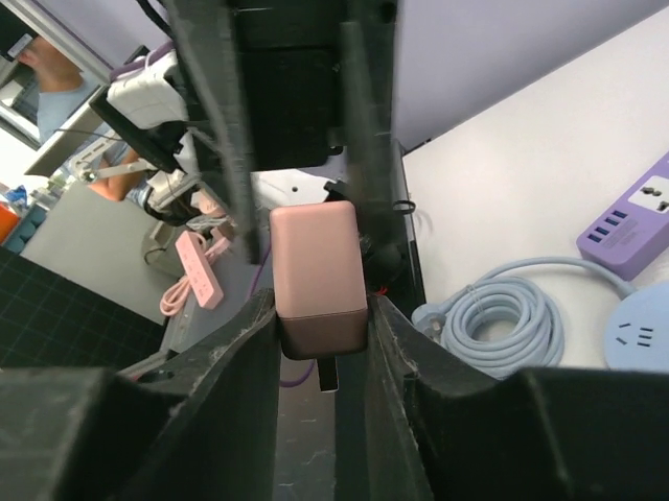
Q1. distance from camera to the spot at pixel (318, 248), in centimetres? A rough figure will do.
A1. 13 cm

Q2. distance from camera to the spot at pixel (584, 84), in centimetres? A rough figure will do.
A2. 53 cm

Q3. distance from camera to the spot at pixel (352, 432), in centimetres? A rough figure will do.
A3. 45 cm

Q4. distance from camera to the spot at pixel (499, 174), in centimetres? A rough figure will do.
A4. 54 cm

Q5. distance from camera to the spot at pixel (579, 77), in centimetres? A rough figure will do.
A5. 55 cm

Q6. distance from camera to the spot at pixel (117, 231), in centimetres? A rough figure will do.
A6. 256 cm

